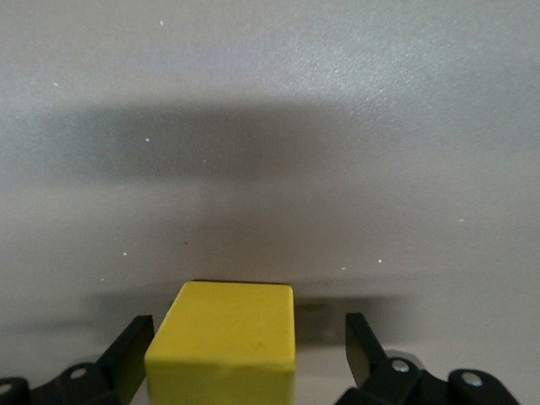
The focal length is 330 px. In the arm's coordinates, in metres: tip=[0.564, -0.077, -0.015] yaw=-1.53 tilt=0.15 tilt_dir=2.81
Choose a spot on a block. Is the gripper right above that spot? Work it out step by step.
Block: pixel (224, 338)
Where the gripper would land: (250, 322)
Error right in the image ≈ -0.005 m
Error up in the image ≈ 0.022 m (as if seen from straight overhead; perspective puts the point's pixel below the landing spot)
Image right, in the arm's axes = (cos(yaw), sin(yaw)) = (cos(-1.53), sin(-1.53)) = (0.041, -0.999)
Image up, in the arm's axes = (-sin(yaw), cos(yaw)) = (0.999, 0.041)
Move = error right · image right + error up · image up = -0.005 · (0.041, -0.999) + 0.022 · (0.999, 0.041) = (0.022, 0.006) m
New position = tip + move = (0.564, -0.077) + (0.022, 0.006) = (0.586, -0.071) m
Distance to move = √(0.022² + 0.006²) = 0.023 m
Lined up (within 0.02 m)? 0.023 ≥ 0.02, so no
